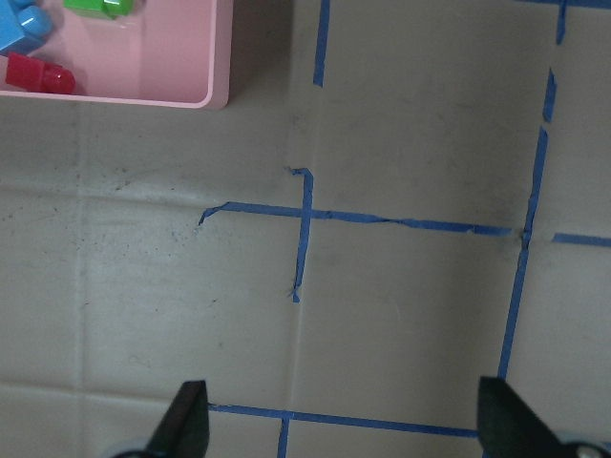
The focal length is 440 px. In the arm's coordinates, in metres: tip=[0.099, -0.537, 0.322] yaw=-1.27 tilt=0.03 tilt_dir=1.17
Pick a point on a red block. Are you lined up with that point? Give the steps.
Red block: at (34, 75)
Where the gripper would land: (326, 254)
Error right in the picture ≈ -0.286 m
Error up in the picture ≈ 0.192 m
Picture right, in the arm's axes = (cos(yaw), sin(yaw)) = (cos(-1.27), sin(-1.27)) = (0.296, -0.955)
Picture up, in the arm's axes = (-sin(yaw), cos(yaw)) = (0.955, 0.296)
Move = error right × picture right + error up × picture up = -0.286 × (0.296, -0.955) + 0.192 × (0.955, 0.296) = (0.099, 0.330) m
Target = tip + move = (0.099, -0.537) + (0.099, 0.330) = (0.198, -0.207) m
Distance to move = √(0.099² + 0.330²) = 0.345 m
Lined up (within 0.02 m)? 0.345 ≥ 0.02, so no
